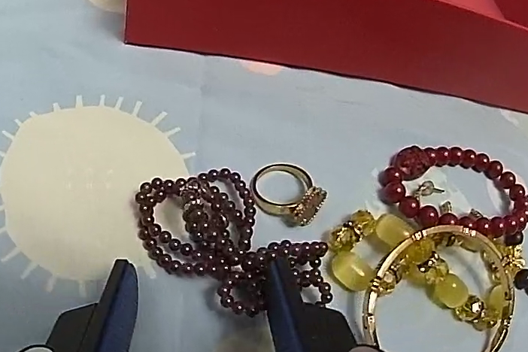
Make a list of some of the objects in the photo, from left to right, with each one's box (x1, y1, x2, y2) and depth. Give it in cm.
black beaded bracelet: [135, 168, 332, 316]; 13.8 cm
gold ring: [250, 163, 326, 226]; 14.2 cm
yellow beaded bracelet: [328, 210, 506, 329]; 13.5 cm

